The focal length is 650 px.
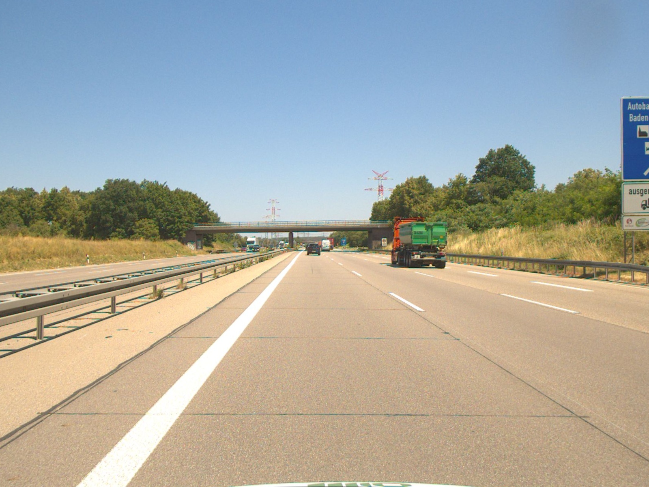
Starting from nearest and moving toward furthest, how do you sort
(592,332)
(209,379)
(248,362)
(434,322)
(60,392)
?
1. (60,392)
2. (209,379)
3. (248,362)
4. (592,332)
5. (434,322)

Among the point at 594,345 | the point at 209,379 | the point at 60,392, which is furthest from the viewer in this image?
the point at 594,345

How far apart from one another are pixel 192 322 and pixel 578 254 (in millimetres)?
31210

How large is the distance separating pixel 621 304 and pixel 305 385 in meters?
13.5

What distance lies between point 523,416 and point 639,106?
1249 inches

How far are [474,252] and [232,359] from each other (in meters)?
58.6

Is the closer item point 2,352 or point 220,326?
point 2,352

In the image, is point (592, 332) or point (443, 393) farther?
point (592, 332)

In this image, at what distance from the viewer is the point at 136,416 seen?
5812mm

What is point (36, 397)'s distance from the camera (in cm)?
647

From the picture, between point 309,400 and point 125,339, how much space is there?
5.00 meters

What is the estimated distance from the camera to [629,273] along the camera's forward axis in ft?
105

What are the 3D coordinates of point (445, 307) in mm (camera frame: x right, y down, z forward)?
(3022, 1528, 16376)

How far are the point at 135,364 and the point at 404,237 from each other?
43350 mm

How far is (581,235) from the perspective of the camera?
43.9m

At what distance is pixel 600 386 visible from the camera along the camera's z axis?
7.27m

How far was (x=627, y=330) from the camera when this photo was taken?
39.9ft

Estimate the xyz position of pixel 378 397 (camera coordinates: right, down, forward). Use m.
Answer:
(0.55, 1.48, 6.64)

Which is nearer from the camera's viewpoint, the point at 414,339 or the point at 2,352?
the point at 2,352

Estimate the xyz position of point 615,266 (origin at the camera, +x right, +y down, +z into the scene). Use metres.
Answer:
(13.96, 1.02, 31.39)

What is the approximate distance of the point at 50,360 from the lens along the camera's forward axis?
8.62 meters

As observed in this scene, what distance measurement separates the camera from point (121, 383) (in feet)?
23.6

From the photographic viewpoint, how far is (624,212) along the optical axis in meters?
32.8
